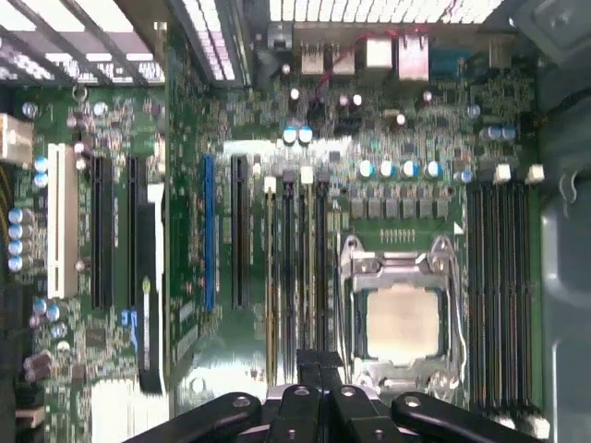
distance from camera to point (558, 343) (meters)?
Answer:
0.216
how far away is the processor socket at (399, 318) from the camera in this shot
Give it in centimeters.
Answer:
21.6
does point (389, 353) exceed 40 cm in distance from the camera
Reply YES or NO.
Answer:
NO
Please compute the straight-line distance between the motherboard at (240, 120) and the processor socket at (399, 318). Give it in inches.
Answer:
6.0
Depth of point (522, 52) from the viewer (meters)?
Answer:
0.220
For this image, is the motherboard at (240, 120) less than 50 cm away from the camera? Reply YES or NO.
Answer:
YES
